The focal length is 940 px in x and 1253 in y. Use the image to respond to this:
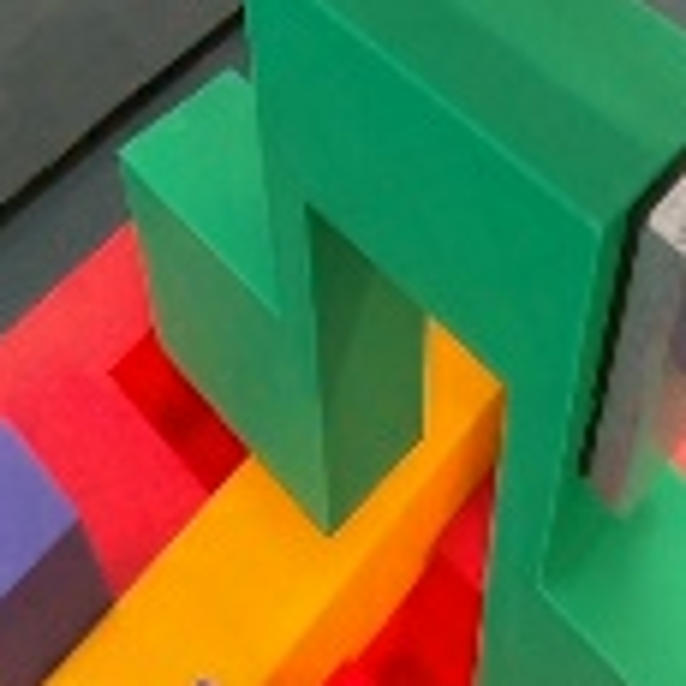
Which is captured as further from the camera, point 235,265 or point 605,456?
point 235,265

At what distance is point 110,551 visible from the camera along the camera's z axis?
259mm

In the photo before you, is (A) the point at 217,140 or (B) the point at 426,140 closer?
(B) the point at 426,140

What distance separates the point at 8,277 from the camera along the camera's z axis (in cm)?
38.5

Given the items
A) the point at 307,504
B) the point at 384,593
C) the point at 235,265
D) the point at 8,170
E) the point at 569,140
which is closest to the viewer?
the point at 569,140

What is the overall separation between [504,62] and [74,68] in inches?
12.65

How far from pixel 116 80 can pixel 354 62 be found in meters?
0.310

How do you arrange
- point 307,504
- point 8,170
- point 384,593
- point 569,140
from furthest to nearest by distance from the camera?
1. point 8,170
2. point 384,593
3. point 307,504
4. point 569,140

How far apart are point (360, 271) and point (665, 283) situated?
74 mm

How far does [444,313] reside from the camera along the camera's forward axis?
13.6 centimetres

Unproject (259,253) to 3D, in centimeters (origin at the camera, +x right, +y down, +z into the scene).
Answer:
(-1.6, -1.3, 18.9)

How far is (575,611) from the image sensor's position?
0.468 ft

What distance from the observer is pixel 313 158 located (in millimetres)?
147

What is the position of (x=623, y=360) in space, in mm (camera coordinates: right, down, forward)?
(36, 2, 119)

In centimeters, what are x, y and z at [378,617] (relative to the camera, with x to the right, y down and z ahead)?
(1.0, 5.5, 24.5)

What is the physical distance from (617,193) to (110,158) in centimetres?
33.7

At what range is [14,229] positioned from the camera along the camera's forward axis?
1.305ft

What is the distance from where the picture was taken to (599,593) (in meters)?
0.144

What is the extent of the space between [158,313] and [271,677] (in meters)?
0.071

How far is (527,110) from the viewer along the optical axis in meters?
0.116

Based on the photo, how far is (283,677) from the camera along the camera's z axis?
0.705ft

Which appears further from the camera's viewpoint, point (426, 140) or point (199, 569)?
point (199, 569)

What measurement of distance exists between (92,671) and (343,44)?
0.133 meters
